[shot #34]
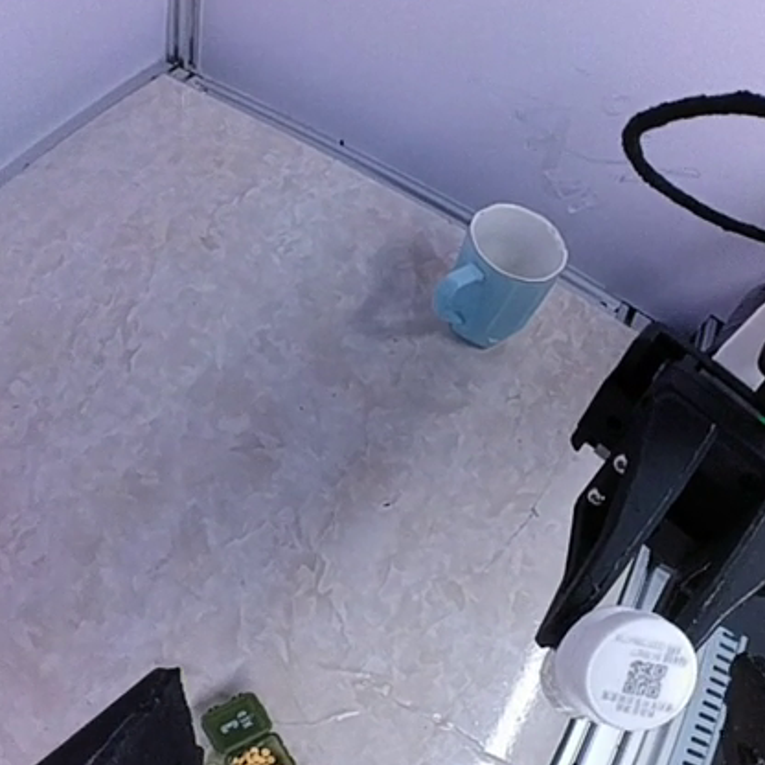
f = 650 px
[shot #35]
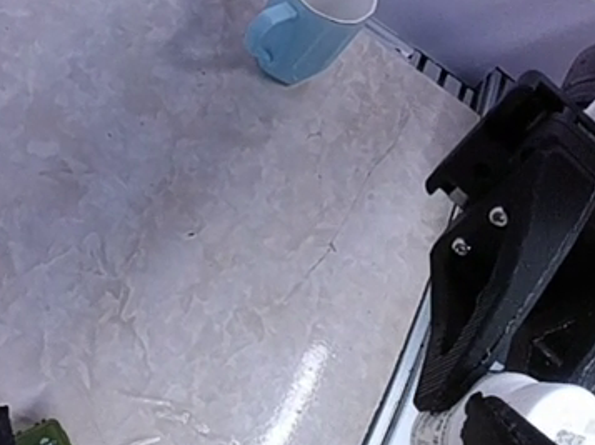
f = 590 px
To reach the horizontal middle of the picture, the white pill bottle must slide left.
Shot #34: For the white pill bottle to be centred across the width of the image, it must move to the left.
